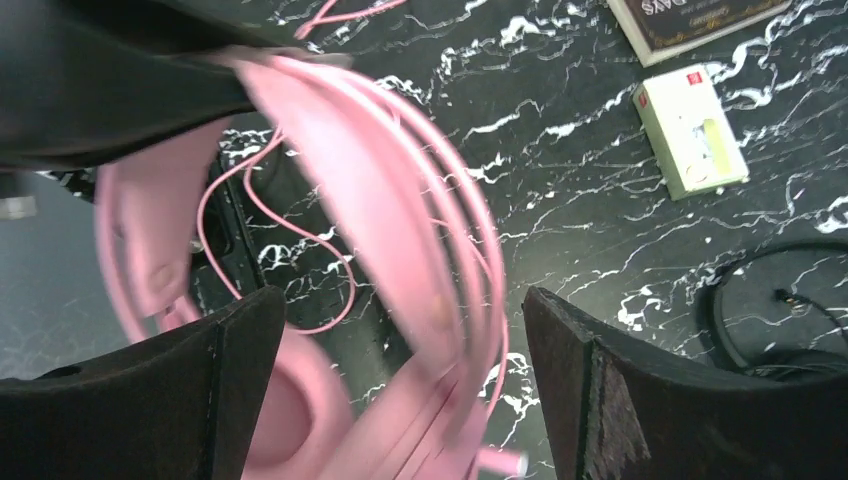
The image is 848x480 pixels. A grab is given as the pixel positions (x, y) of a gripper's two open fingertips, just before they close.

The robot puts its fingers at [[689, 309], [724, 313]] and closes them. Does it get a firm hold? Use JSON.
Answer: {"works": true}

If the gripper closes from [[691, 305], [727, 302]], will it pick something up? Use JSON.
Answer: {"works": true}

